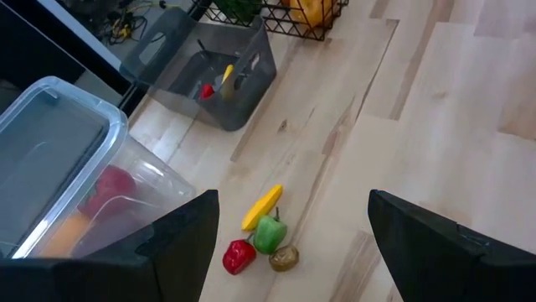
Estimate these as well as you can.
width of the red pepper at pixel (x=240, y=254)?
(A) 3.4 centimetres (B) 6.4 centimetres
A
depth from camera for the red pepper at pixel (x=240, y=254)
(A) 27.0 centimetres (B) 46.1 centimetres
A
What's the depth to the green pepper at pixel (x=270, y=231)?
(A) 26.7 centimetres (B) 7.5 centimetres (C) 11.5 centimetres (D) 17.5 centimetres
A
